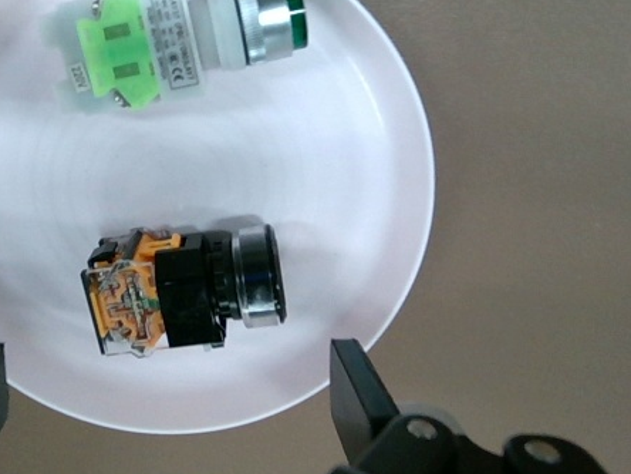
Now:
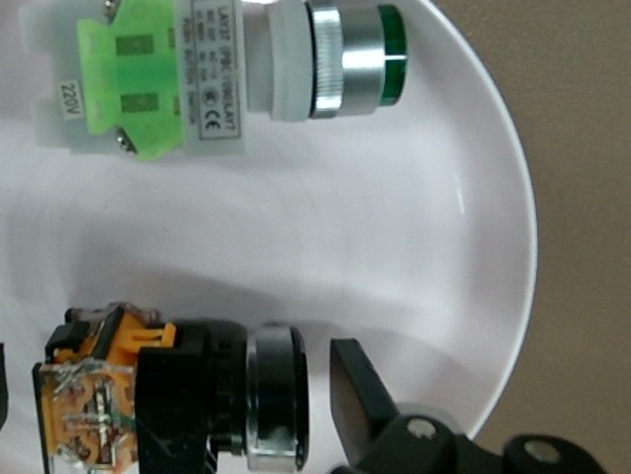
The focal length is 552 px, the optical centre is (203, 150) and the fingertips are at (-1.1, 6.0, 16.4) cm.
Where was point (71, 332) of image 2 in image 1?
[105, 249]
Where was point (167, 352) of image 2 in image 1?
[175, 250]
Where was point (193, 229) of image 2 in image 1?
[183, 163]
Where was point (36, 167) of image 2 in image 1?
[61, 130]
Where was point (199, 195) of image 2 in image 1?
[182, 136]
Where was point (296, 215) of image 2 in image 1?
[256, 141]
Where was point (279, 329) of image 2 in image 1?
[255, 227]
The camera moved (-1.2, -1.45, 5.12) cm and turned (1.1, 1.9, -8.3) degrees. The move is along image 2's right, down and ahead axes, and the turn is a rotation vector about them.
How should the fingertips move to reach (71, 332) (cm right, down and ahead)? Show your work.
Same point in image 1: (105, 249)
Lens distortion: small
Corrected for the turn = (105, 249) rotated by (-1.1, -1.9, 8.3) degrees = (71, 244)
Shift in y = 244 − 332 = -88 px
Pixels from centre = 244 − 150 = 94 px
Depth = (focal length × move down − pixels from centre × move ahead) ÷ shift = (552 × (-1.45) − 94 × 5.12) ÷ (-88) = (-800.4 − 481.28) ÷ (-88) = -1281.68 ÷ (-88) = 14.6 cm
Right of the camera = (x − centre x) × depth ÷ focal length = (71 − 203) × 14.6 ÷ 552 = -3.5 cm
Down from the camera = (y − centre y) × depth ÷ focal length = (332 − 150) × 14.6 ÷ 552 = 4.8 cm
Offset = (right, down, depth) − fingertips = (-3.5, 4.8, 14.6) − (-1.1, 6.0, 16.4) = (-2.4, -1.2, -1.8) cm
Between the fingers? maybe
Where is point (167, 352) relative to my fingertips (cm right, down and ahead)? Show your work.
Same point in image 1: (175, 250)
Lens distortion: small
Corrected for the turn = (175, 250) rotated by (-1.1, -1.9, 8.3) degrees = (142, 255)
Shift in y = 255 − 352 = -97 px
Pixels from centre = 255 − 150 = 105 px
Depth = (focal length × move down − pixels from centre × move ahead) ÷ shift = (552 × (-1.45) − 105 × 5.12) ÷ (-97) = (-800.4 − 537.6) ÷ (-97) = -1338 ÷ (-97) = 13.8 cm
Right of the camera = (x − centre x) × depth ÷ focal length = (167 − 203) × 13.8 ÷ 552 = -0.9 cm
Down from the camera = (y − centre y) × depth ÷ focal length = (352 − 150) × 13.8 ÷ 552 = 5.1 cm
Offset = (right, down, depth) − fingertips = (-0.9, 5.1, 13.8) − (-1.1, 6.0, 16.4) = (0.2, -0.9, -2.6) cm
Between the fingers? maybe
